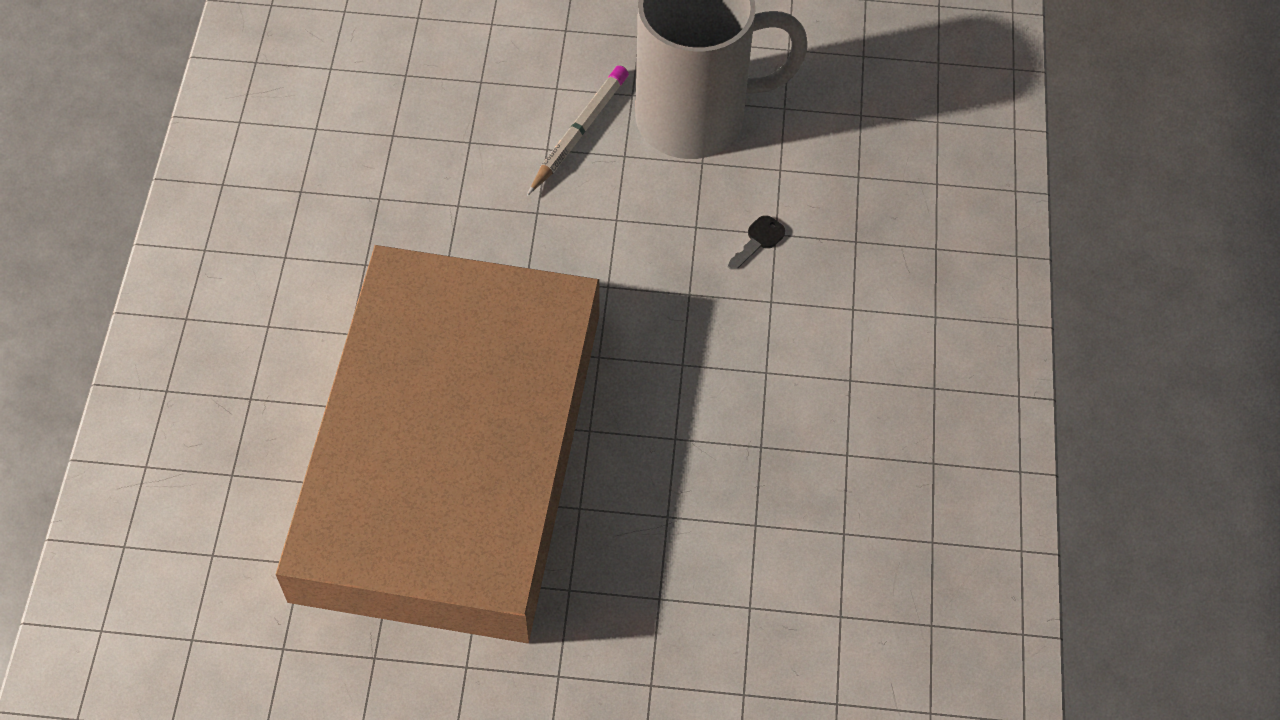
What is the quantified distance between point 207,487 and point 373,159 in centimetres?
24.4

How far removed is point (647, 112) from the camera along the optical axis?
1.073m

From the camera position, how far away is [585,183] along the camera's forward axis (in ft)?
3.546

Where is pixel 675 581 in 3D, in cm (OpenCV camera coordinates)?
(2.0, 12.3, 94.6)

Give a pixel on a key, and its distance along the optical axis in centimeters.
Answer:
(759, 239), 105.8 centimeters

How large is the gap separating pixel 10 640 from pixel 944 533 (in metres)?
1.109

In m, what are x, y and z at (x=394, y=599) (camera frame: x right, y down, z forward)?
(-0.130, 0.127, 0.902)

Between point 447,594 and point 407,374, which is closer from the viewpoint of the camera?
point 447,594

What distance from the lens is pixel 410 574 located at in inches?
35.45

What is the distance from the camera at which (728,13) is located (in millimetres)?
1060

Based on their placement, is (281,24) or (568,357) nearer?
(568,357)

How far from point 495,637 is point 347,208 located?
0.302m

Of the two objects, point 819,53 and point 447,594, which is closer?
point 447,594

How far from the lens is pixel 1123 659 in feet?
5.635

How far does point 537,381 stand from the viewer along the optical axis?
960mm

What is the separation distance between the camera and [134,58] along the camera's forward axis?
2086 mm

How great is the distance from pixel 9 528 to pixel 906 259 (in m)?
1.111

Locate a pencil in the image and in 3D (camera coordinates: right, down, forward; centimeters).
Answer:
(580,126), at (-3.8, -14.9, 109.1)

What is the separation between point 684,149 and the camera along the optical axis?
108.3 centimetres
